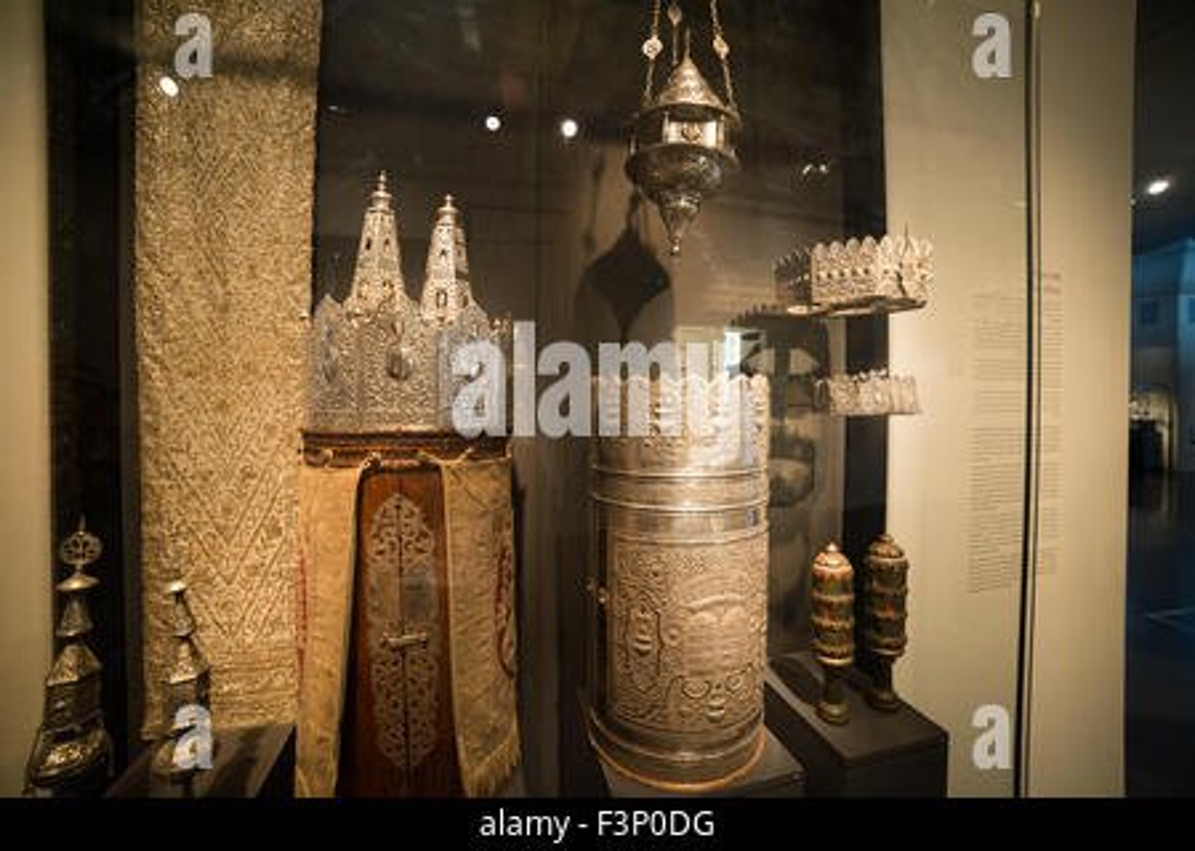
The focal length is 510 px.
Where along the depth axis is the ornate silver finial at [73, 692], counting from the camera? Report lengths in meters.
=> 0.727 meters.
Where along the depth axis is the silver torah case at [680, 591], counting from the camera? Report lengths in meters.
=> 0.814 meters.
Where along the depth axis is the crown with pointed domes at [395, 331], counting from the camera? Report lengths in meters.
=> 0.763 meters.
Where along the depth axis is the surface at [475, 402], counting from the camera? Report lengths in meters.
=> 0.801 meters.
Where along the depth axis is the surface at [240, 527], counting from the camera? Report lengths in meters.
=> 0.937 meters.
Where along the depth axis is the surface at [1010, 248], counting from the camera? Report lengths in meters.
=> 0.942 meters.
